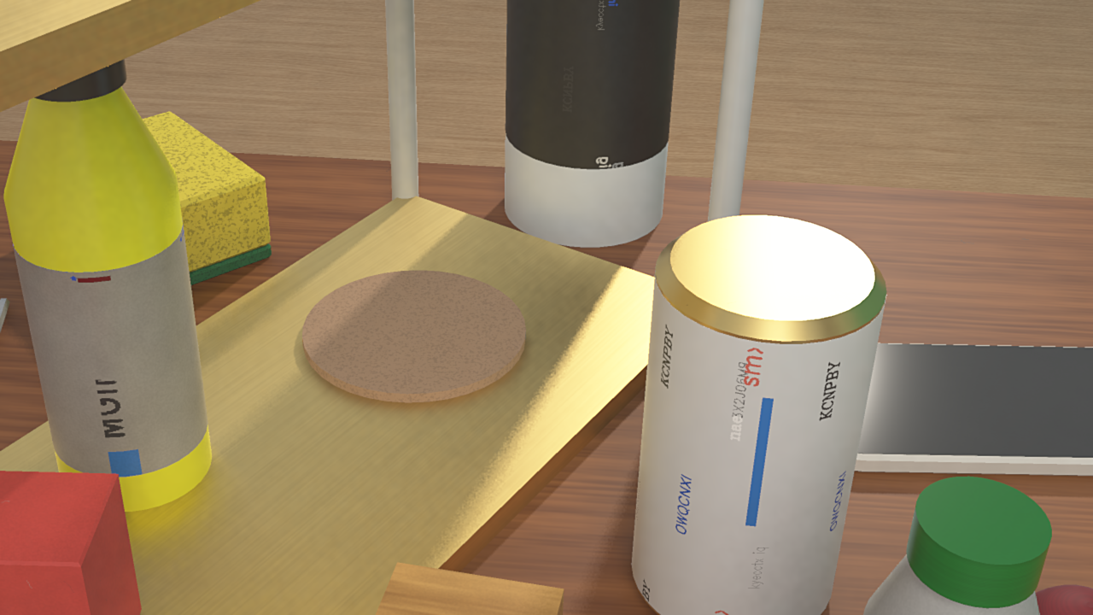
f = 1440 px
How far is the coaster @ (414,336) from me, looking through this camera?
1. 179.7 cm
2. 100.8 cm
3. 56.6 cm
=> 3
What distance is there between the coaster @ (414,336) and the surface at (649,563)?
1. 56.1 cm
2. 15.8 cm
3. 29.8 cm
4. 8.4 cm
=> 2
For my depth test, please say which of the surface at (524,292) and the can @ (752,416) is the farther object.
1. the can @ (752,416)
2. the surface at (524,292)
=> 2
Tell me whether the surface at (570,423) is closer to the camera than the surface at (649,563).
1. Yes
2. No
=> 2
